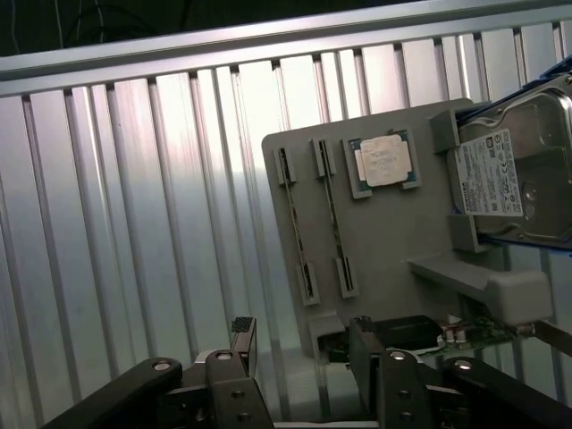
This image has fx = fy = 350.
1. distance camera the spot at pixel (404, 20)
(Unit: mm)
around 338 millimeters
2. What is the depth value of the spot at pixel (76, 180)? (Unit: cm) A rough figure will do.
around 33 centimeters
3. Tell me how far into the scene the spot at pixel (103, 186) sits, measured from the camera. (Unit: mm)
around 335 millimeters
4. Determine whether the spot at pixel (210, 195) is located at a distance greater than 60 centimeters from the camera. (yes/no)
no
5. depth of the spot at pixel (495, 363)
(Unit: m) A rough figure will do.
around 0.35 meters
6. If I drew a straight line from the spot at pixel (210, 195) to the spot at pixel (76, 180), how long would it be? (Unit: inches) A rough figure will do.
around 5 inches
